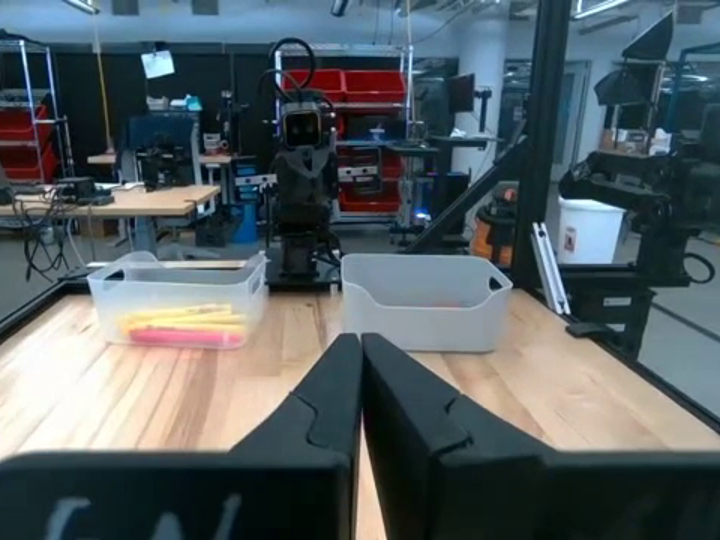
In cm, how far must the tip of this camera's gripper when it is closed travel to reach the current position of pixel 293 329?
52.1

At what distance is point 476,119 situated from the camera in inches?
172.92

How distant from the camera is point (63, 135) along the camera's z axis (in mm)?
4063

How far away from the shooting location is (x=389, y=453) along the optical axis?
8.1 cm

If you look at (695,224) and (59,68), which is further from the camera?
(59,68)

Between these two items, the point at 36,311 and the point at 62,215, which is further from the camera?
the point at 62,215

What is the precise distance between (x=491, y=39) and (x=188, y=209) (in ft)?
12.165

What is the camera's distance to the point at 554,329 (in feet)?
2.149

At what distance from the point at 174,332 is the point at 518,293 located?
52.0cm

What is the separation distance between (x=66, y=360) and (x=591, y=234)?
11.685 feet

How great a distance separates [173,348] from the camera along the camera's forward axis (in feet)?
1.818

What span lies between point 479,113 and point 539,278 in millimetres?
3942

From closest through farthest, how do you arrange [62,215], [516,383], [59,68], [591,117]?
[516,383], [62,215], [59,68], [591,117]

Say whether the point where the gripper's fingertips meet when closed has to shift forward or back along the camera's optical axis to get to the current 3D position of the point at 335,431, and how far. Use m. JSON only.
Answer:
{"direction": "back", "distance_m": 0.047}

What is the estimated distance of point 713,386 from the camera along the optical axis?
2.235 metres

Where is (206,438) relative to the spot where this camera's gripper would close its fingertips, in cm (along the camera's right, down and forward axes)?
(-13.0, 12.2, 28.7)

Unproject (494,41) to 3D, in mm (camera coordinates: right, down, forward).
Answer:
(1200, -2067, 4496)

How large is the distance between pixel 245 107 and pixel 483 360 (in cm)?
400.8

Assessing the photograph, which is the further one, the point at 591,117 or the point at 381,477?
the point at 591,117

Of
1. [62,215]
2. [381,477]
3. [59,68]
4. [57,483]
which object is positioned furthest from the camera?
[59,68]

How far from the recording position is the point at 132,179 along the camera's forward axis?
2938 mm

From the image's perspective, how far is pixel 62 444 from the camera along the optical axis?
377 mm

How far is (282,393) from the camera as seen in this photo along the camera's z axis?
0.472m

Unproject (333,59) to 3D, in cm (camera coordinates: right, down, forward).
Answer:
(-25.0, -193.2, 445.1)

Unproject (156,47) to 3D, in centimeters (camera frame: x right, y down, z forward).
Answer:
(-177.4, -194.3, 408.8)

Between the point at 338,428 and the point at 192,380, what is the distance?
0.467m

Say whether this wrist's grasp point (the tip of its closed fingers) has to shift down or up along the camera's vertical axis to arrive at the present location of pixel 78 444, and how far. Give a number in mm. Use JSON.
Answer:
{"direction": "down", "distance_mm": 124}
